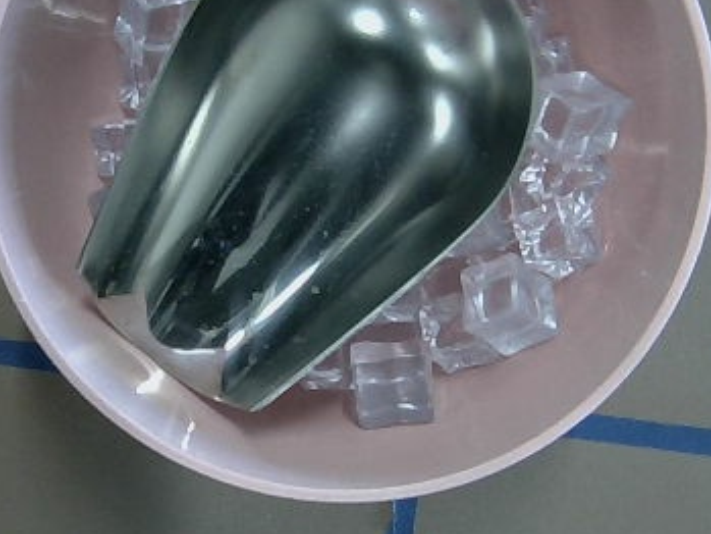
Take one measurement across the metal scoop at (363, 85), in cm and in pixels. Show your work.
Physical size ~ 9.8 cm
Edge pixels: (198, 2), (517, 162)
Size in the image = sqrt((517 - 198)**2 + (162 - 2)**2) = 357 px
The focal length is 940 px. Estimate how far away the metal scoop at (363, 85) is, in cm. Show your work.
Depth = focal length * physical size / size in the image = 940 * 9.8 / 357 = 25.8 cm
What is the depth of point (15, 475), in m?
0.353
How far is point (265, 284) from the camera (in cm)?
28.1
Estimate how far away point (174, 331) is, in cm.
29.2
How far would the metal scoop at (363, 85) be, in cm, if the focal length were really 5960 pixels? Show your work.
Depth = focal length * physical size / size in the image = 5960 * 9.8 / 357 = 163.6 cm
